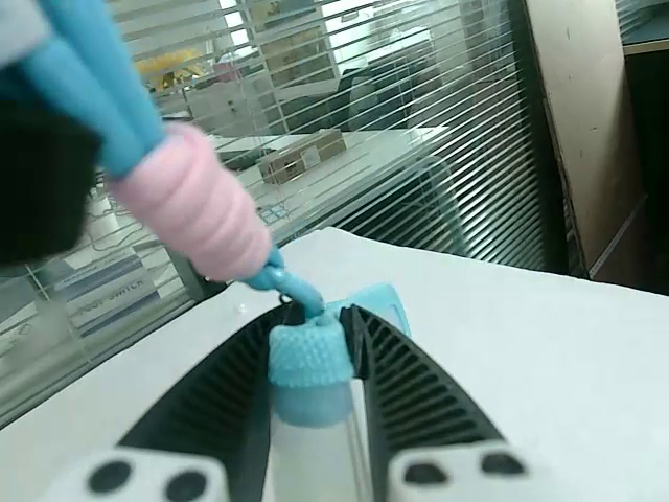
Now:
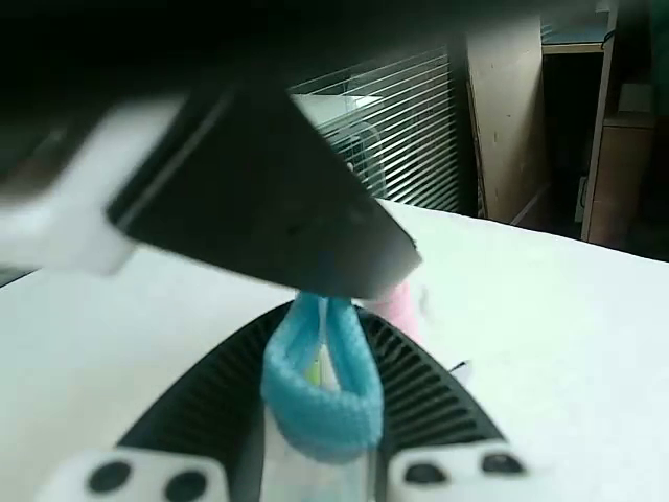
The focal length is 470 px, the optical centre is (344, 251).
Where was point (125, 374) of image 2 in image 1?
out of view
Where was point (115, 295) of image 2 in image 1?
hidden
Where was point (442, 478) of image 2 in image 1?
on the gripper
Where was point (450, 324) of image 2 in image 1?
[598, 483]
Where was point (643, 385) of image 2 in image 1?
out of view
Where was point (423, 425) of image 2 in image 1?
on the gripper
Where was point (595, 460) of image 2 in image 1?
out of view
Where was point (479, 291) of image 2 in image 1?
[631, 424]
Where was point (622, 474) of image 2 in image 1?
out of view
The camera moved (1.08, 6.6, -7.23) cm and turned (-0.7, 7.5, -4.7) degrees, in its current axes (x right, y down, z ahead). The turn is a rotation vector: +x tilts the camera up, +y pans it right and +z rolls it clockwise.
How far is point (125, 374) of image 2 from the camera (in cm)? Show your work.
Same point in image 1: out of view, so can't triangulate
Estimated depth ≈ 31.0 cm
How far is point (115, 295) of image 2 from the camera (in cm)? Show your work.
Same point in image 1: hidden, so can't triangulate
Estimated depth ≈ 36.9 cm
